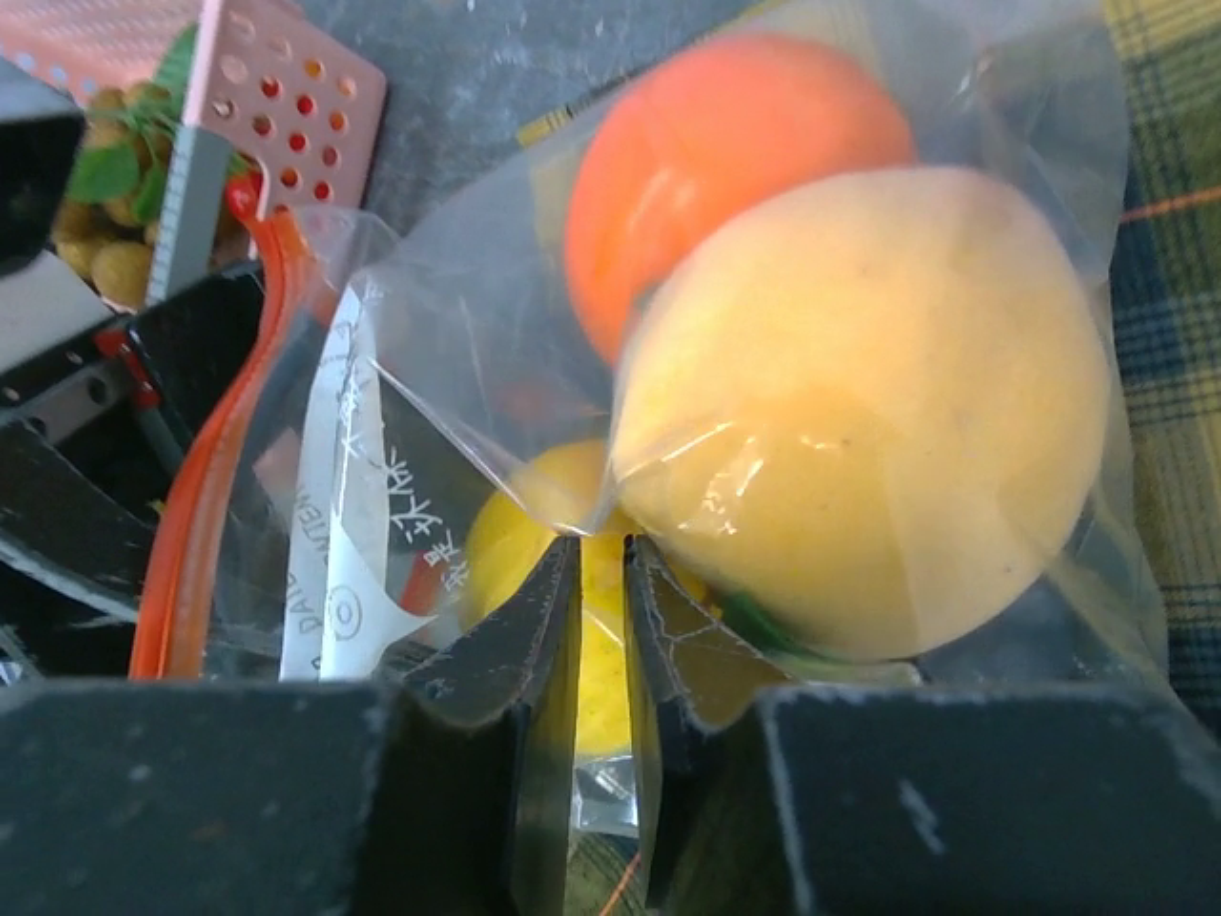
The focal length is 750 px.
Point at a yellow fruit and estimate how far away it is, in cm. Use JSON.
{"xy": [867, 380], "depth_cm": 11.2}
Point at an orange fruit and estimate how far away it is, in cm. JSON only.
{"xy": [752, 115], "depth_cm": 14.7}
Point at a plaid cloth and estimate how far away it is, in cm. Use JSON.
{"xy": [1168, 39], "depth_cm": 16.4}
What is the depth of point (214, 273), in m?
0.207
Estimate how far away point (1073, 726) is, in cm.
3.2
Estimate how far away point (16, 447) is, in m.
0.134
